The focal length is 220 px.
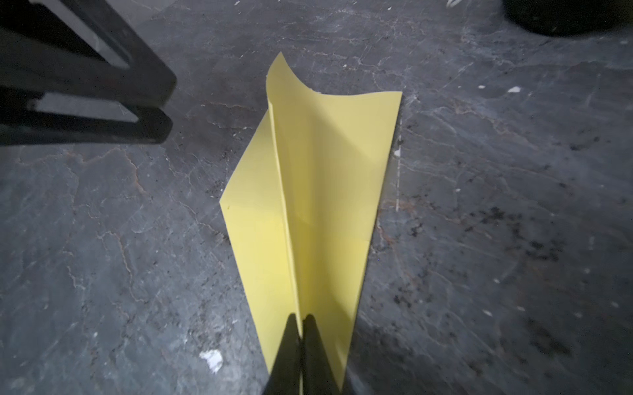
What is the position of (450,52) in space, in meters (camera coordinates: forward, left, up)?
(0.158, -0.105, 0.097)

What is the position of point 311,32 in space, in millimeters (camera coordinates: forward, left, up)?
(218, -8, 153)

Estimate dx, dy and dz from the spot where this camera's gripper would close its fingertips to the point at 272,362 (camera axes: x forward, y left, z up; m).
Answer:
(0.005, 0.013, -0.018)

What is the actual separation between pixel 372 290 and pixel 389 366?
0.027 m

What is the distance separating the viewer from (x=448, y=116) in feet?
0.441

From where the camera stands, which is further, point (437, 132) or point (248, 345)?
point (437, 132)

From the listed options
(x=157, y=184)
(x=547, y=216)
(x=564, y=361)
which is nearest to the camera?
(x=564, y=361)

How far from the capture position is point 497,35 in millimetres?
154

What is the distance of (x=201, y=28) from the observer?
11.49 inches

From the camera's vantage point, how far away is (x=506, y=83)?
0.135 metres

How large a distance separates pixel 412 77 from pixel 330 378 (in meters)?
0.173

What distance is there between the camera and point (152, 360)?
113 mm

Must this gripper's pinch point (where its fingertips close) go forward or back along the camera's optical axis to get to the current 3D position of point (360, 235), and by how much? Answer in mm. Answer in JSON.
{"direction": "forward", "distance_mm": 20}

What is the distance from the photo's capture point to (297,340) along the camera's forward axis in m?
0.076

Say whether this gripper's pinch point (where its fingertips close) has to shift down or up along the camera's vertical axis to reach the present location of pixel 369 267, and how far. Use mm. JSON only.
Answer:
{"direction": "up", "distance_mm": 19}

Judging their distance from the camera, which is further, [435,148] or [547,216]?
[435,148]

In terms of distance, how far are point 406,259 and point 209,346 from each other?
4.05 inches

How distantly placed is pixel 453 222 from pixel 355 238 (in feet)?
0.155

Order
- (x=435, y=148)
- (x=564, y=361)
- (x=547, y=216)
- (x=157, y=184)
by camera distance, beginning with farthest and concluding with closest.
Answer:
(x=157, y=184) → (x=435, y=148) → (x=547, y=216) → (x=564, y=361)

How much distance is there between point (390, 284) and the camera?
10.1 cm

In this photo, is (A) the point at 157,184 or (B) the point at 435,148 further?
(A) the point at 157,184

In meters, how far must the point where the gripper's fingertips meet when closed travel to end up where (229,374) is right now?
0.042

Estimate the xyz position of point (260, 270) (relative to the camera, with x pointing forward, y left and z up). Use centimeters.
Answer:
(12.0, 2.3, -3.6)

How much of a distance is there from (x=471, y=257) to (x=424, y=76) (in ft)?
0.387

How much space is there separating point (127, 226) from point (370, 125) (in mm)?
181

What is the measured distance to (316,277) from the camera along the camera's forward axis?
4.29 inches

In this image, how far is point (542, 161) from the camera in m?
0.109
